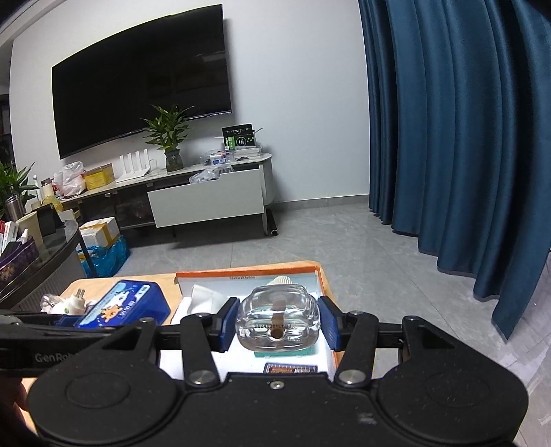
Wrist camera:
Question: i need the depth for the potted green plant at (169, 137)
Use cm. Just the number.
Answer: 131.0

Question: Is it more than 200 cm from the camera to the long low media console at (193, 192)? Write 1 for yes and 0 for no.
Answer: 0

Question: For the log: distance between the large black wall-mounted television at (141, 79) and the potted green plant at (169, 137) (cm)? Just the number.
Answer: 54.0

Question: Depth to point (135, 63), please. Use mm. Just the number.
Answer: 1205

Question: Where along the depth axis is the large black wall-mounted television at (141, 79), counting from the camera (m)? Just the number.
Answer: 1.265

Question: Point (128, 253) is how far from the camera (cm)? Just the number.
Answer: 141.4

